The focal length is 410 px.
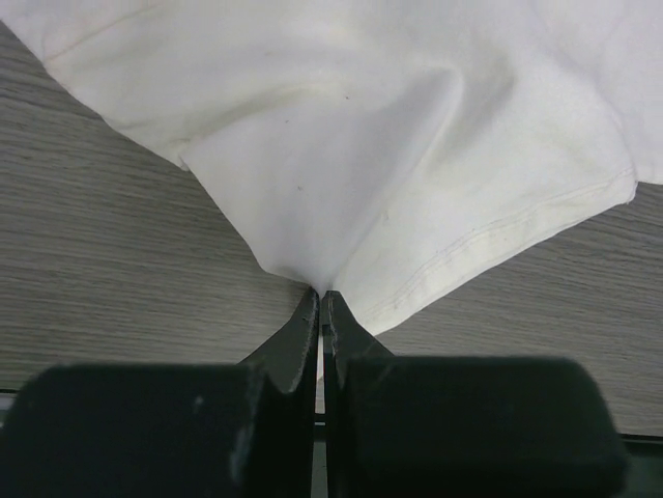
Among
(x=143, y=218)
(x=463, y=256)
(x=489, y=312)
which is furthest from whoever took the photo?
(x=489, y=312)

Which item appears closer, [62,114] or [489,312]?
[62,114]

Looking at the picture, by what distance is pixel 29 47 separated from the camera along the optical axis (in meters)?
0.13

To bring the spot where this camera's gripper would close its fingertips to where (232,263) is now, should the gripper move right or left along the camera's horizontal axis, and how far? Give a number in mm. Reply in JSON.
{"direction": "left", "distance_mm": 41}

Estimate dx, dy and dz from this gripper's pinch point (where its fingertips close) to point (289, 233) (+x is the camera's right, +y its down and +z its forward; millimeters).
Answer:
(-14, -25, 19)

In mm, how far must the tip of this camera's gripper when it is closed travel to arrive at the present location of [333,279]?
28

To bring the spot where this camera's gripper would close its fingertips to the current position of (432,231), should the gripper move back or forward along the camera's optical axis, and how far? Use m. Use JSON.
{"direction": "forward", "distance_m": 0.030}

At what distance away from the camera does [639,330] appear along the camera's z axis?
0.810 ft

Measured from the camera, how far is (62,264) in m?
0.17

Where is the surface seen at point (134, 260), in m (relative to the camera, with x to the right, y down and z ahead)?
(-0.084, 0.004, 0.171)

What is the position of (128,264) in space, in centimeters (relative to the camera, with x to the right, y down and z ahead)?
(-8.6, 0.5, 17.1)

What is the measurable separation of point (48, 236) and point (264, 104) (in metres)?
0.10

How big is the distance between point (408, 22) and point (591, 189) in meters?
0.11

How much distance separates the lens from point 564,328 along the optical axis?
0.766ft

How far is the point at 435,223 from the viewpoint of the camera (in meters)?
0.18

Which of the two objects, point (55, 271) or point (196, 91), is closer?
point (196, 91)

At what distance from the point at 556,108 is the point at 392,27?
75 mm

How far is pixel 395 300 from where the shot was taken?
0.19 metres

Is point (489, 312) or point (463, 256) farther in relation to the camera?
point (489, 312)

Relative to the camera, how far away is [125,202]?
0.16m

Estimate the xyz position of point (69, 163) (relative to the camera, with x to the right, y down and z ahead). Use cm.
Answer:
(-9.9, -3.3, 15.1)

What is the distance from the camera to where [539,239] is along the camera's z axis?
0.649ft

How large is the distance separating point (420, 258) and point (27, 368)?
0.602 ft

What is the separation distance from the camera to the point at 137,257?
0.17 m

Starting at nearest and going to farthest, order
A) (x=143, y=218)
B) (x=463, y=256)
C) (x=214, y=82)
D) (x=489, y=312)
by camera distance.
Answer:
(x=214, y=82)
(x=143, y=218)
(x=463, y=256)
(x=489, y=312)

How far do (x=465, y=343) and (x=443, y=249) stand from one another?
69 millimetres

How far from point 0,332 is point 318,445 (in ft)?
0.53
